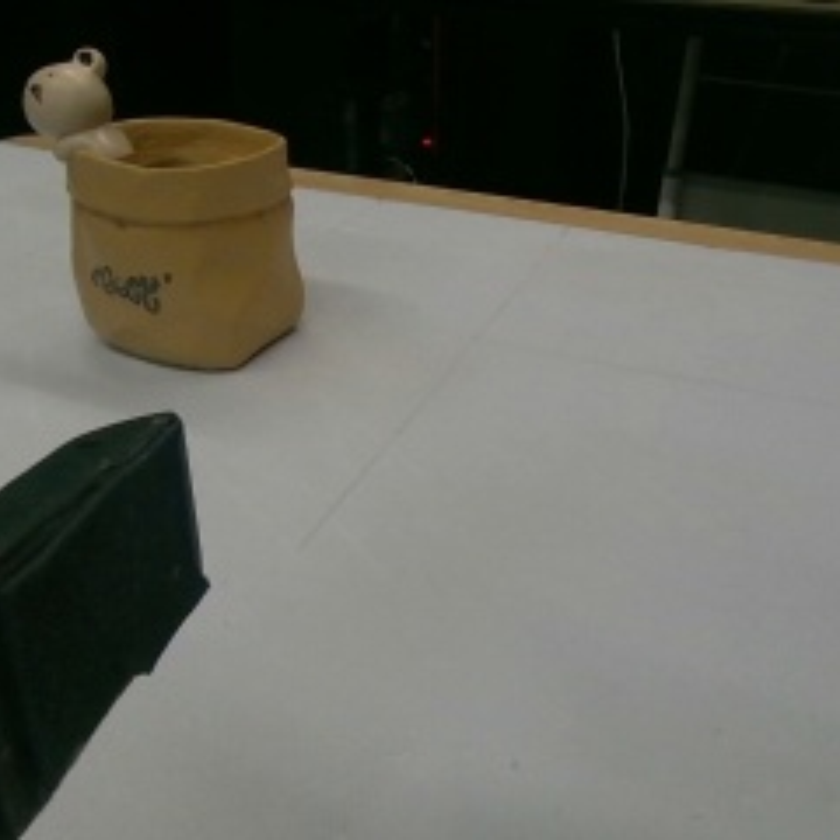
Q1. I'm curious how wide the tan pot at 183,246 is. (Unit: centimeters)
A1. 7.9 cm

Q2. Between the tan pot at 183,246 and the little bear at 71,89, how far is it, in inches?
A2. 2.4 in

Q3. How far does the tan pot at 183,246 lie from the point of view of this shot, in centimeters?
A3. 26.0 cm

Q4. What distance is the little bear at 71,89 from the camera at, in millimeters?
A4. 250 mm

